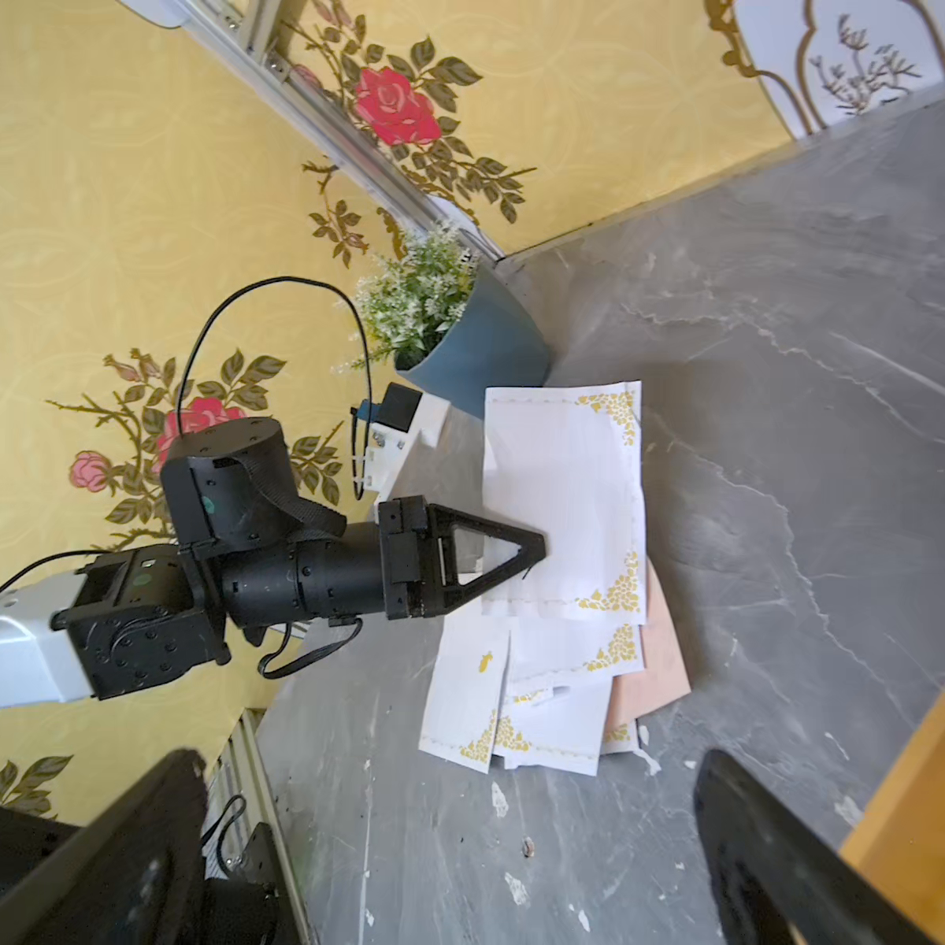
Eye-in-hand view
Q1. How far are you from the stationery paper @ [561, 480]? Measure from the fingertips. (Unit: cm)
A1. 23.8

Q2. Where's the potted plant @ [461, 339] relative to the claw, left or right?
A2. right

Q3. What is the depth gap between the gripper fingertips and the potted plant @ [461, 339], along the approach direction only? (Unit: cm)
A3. 41.8

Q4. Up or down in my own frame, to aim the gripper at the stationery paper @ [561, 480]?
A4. down

